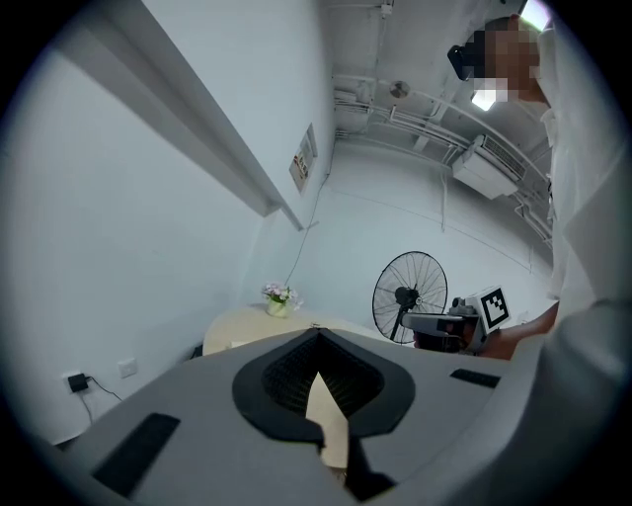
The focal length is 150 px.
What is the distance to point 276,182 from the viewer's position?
0.911 meters

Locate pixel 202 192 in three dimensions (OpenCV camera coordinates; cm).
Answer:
(-52.5, -27.9, 56.8)

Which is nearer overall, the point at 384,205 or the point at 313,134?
the point at 313,134

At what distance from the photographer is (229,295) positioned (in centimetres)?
98.8

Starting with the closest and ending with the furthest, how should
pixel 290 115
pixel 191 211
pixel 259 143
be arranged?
1. pixel 191 211
2. pixel 259 143
3. pixel 290 115

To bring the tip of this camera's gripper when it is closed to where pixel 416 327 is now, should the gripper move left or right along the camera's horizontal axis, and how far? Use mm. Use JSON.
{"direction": "right", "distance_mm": 150}

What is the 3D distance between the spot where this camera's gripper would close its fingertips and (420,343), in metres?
0.229

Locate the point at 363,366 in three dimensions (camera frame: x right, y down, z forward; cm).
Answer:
(2.5, 5.9, 6.4)

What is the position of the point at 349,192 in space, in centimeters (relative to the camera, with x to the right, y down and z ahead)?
(45.1, -81.8, 192.6)

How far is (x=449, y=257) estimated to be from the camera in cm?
163.4

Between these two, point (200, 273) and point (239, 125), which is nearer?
point (239, 125)

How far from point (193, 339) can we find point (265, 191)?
1103mm

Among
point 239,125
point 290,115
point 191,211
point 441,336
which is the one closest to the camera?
point 441,336

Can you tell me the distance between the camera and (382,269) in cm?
173.4

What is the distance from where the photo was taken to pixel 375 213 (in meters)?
1.843

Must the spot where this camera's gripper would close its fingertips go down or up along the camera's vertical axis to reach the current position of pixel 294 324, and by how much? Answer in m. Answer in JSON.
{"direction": "down", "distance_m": 0.324}

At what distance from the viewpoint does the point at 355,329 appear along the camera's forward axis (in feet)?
2.963

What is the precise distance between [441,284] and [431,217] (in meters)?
1.193

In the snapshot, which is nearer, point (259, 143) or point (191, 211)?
point (191, 211)

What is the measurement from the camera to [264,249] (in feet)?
3.793

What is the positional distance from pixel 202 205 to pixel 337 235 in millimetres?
1500

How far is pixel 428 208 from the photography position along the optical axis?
69.53 inches

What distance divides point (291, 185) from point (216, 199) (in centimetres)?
63.3

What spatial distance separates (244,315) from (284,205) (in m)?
0.895

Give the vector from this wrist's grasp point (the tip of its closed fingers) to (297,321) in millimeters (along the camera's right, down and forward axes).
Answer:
(-110, 336, 673)

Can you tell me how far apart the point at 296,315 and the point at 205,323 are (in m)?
0.602

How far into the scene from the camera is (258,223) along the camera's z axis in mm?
1129
